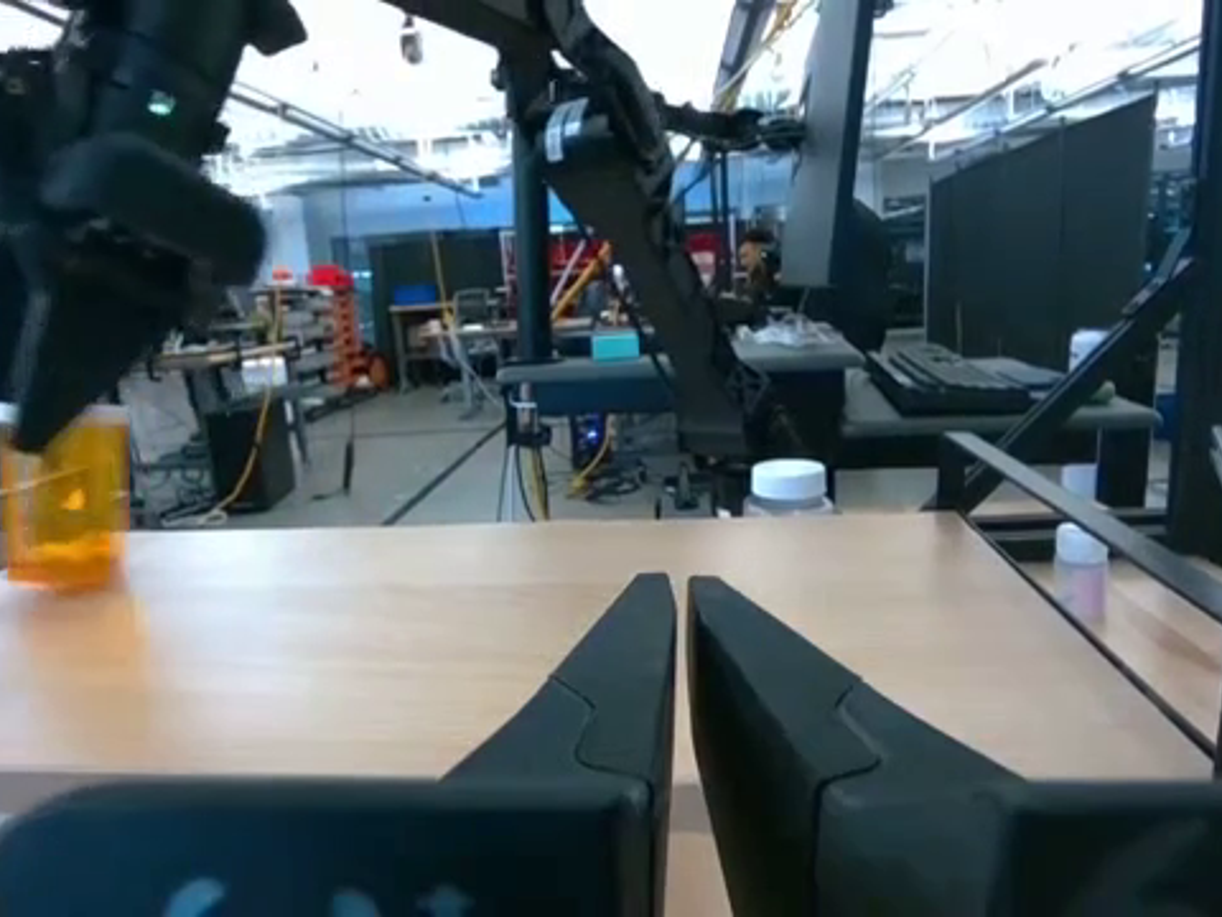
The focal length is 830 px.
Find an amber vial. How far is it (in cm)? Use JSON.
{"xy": [64, 510], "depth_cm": 31.0}
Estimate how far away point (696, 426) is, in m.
0.659
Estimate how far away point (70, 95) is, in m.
0.299
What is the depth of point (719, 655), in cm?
8.3
